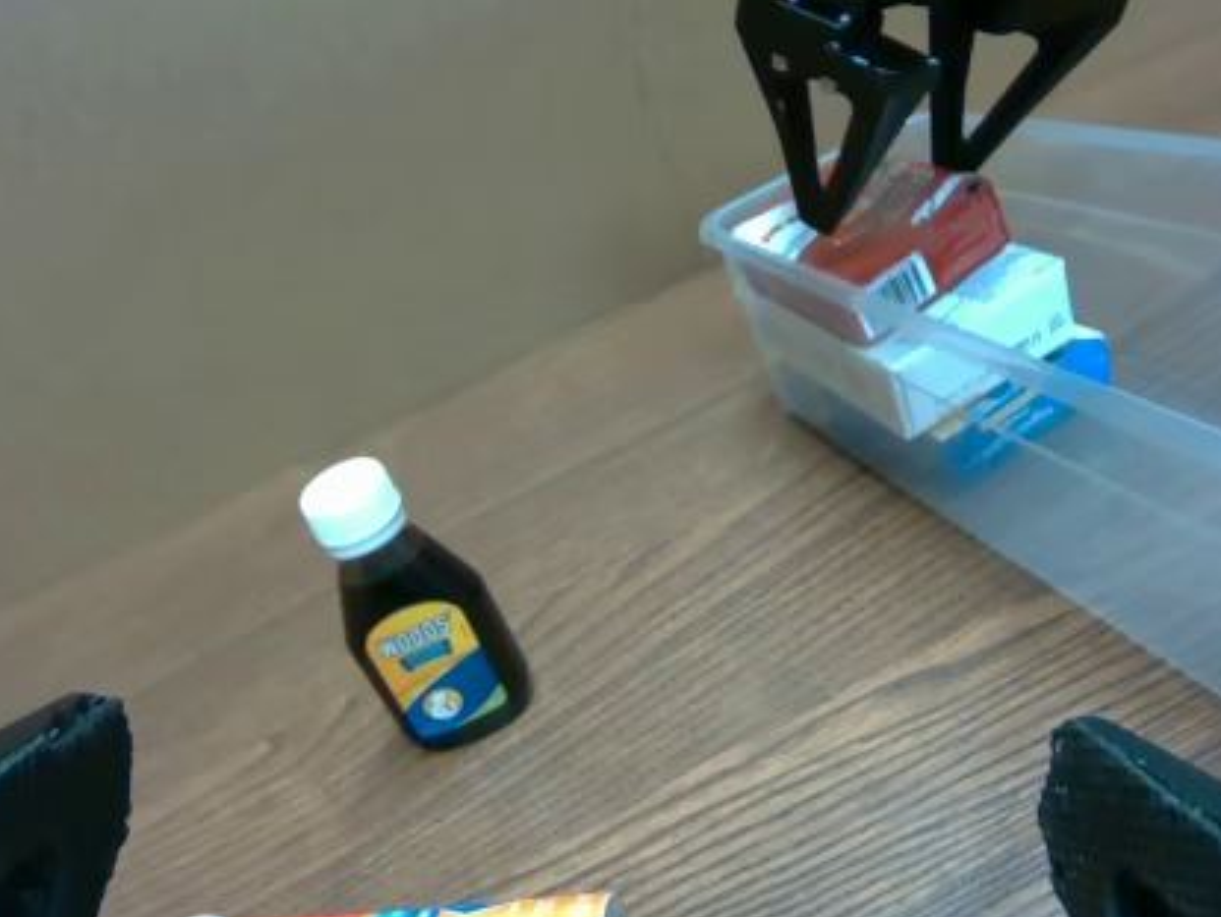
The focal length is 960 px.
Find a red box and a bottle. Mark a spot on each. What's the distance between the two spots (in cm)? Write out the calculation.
Red box: pixel (918, 234), depth ~ 33.9 cm
Bottle: pixel (435, 647), depth ~ 32.6 cm
Gap across the image ~ 22.2 cm
Depth gap = 33.9 - 32.6 = 1.3 cm
Distance = sqrt(gap across the image**2 + depth gap**2) = sqrt(22.2**2 + 1.3**2) = 22.2 cm
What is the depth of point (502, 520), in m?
0.47
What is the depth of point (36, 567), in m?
0.59
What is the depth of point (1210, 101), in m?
0.58
